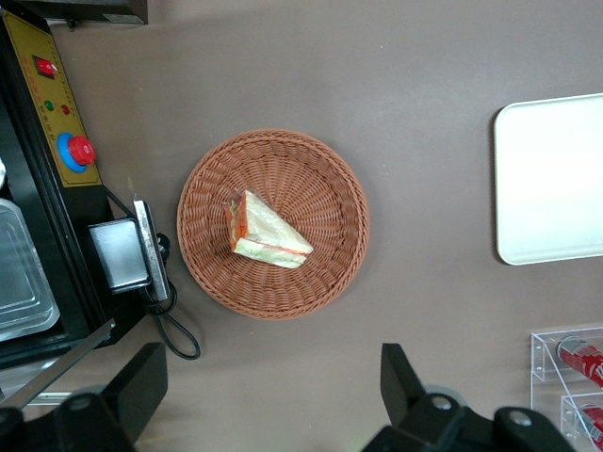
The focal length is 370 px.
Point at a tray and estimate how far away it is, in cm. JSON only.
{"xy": [551, 180], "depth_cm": 59.7}
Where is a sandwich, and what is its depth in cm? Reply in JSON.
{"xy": [268, 233], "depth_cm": 50.8}
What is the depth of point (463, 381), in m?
0.659
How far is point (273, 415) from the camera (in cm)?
67.0
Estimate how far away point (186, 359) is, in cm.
65.1
